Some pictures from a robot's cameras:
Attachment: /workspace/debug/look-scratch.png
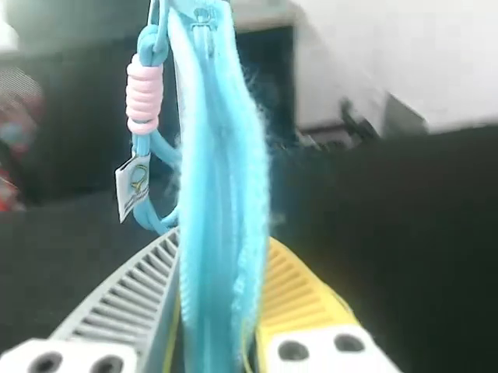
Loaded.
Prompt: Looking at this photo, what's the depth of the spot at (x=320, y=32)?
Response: 130.2 cm.

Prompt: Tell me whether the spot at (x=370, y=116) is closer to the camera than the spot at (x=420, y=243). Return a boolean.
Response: False

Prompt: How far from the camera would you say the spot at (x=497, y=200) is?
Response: 35.0 cm.

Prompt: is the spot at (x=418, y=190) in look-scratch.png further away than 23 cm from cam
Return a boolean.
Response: True

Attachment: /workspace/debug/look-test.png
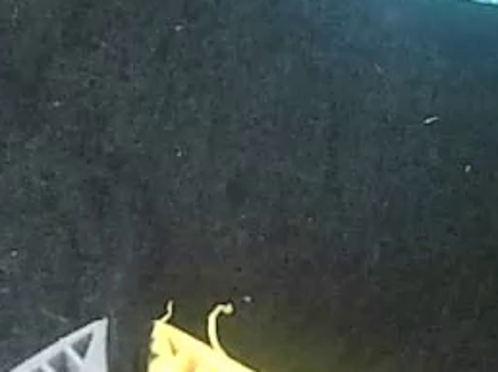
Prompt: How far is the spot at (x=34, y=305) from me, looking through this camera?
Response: 16.7 cm.

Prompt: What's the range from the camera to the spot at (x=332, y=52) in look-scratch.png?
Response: 132.5 cm.

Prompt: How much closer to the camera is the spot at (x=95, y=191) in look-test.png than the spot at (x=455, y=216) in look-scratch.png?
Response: 18.1 cm.

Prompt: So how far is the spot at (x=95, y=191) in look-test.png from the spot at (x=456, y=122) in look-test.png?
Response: 7.0 cm.

